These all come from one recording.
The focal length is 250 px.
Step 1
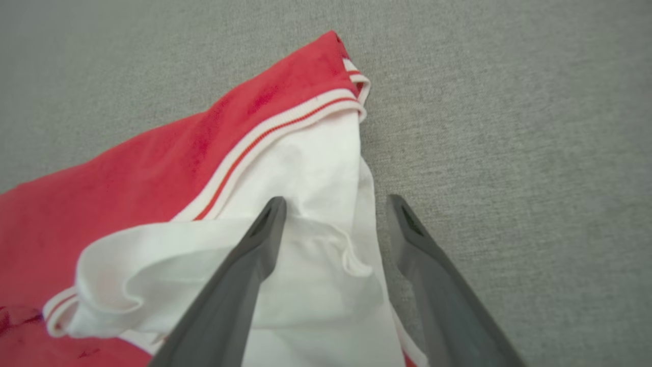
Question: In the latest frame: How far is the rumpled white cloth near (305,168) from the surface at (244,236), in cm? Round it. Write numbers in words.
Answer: four centimetres

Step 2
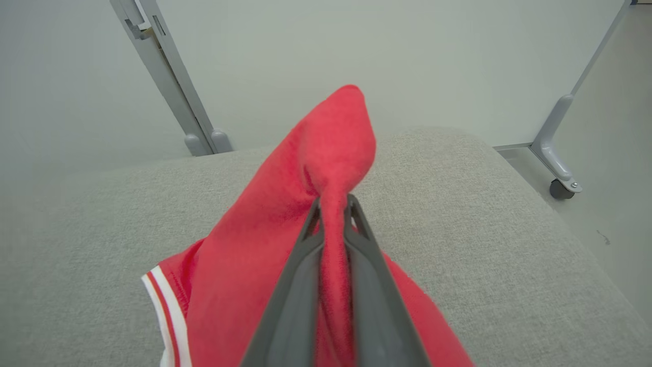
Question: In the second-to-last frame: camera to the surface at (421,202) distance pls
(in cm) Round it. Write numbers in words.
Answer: eleven centimetres

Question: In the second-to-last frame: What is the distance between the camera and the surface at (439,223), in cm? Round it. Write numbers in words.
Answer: eleven centimetres

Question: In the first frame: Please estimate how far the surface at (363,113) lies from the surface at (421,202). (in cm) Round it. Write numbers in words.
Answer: five centimetres

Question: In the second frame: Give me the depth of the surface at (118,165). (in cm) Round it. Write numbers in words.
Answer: sixty-seven centimetres

